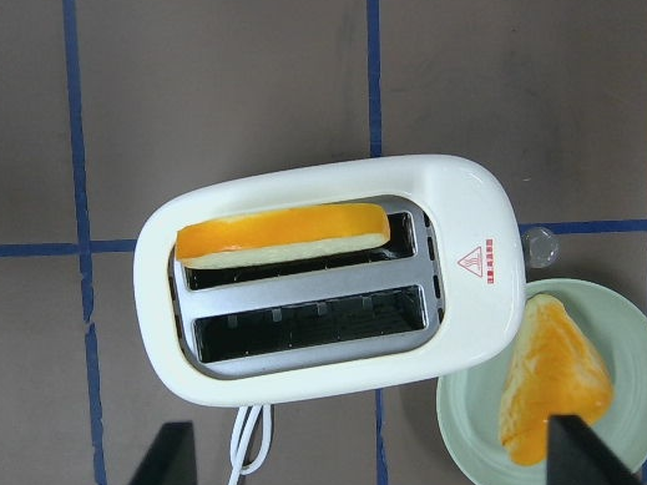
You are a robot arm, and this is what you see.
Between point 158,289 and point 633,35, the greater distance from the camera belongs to point 633,35.
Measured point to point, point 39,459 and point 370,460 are 28.9 centimeters apart.
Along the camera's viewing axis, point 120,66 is 46.2 centimeters out.
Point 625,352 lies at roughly 50.0 centimeters from the camera.
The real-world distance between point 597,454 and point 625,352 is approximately 42.9 centimeters.
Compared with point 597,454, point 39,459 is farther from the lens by 38.5 centimeters.
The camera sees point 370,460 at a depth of 51.3 centimeters.
